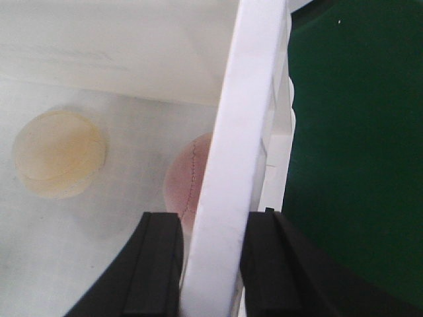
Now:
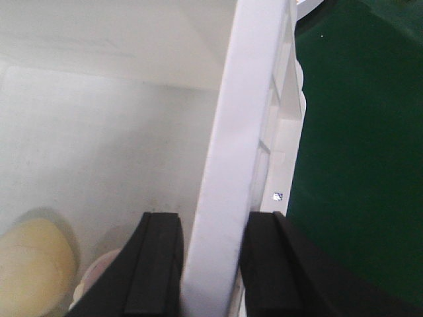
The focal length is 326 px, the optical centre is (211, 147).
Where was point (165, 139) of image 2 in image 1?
[164, 131]
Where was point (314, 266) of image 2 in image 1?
on the gripper
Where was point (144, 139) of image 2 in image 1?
[143, 130]
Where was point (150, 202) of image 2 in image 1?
[149, 194]
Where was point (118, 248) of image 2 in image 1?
[117, 240]
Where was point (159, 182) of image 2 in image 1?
[158, 175]
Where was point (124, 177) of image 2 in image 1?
[123, 169]
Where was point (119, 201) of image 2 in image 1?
[117, 193]
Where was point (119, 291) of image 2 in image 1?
on the gripper
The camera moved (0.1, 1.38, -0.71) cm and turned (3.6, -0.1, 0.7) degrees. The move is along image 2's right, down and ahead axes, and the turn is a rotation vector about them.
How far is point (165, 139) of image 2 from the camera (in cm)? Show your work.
In image 1: (164, 131)
Lens distortion: small
Without the rotation = (164, 131) rotated by (-3.6, 0.1, -0.7) degrees = (165, 152)
Disparity in y = 152 − 139 = 13 px
Pixels from centre = 152 − 147 = 5 px
Depth = (focal length × move down − pixels from centre × move ahead) / disparity = (326 × 1.38 − 5 × (-0.71)) / 13 = (449.88 − (-3.55)) / 13 = 453.43 / 13 = 34.9 cm
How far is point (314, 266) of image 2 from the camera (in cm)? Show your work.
In image 1: it moves with the camera, so can't triangulate
Depth ≈ 7.6 cm
